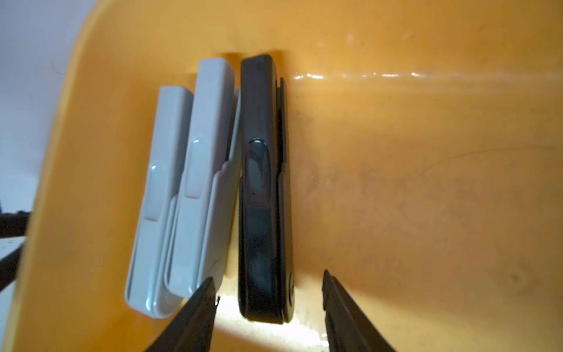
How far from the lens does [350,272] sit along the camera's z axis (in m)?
0.124

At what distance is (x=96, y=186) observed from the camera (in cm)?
12.3

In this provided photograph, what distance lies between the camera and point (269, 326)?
131mm

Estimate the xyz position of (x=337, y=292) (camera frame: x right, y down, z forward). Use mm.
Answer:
(25, 43, 79)

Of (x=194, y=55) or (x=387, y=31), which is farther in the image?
(x=194, y=55)

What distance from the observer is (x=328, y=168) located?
5.30 inches

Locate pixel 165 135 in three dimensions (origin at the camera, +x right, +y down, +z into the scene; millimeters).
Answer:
(-69, -24, 125)

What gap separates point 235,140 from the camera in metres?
0.131

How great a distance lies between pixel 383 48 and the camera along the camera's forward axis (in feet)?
0.395

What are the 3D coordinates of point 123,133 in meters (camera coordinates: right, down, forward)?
(-0.101, -0.026, 0.132)

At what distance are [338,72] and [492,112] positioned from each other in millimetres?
93

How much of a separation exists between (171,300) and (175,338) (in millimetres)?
77

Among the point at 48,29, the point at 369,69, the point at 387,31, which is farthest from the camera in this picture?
the point at 48,29

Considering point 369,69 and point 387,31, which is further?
point 369,69

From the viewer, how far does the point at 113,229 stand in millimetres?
130

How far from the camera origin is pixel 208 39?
0.131m

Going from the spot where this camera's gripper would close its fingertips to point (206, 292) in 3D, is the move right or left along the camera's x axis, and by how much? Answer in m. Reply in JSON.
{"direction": "left", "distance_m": 0.030}

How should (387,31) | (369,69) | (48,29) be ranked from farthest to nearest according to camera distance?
(48,29) > (369,69) > (387,31)

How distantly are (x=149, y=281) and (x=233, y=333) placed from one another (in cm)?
6.5

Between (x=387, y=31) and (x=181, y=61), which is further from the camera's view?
(x=181, y=61)

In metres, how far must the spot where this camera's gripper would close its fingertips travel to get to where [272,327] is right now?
0.056

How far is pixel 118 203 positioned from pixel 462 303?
216 mm

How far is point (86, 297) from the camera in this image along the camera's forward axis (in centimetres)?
12.0

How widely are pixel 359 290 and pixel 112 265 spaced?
0.161m

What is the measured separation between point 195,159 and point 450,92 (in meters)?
0.163

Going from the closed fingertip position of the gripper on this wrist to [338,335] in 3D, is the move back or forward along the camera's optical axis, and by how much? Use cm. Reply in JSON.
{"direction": "back", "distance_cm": 2.5}

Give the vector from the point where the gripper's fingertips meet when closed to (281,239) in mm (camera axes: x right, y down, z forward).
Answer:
(3, -19, 10)
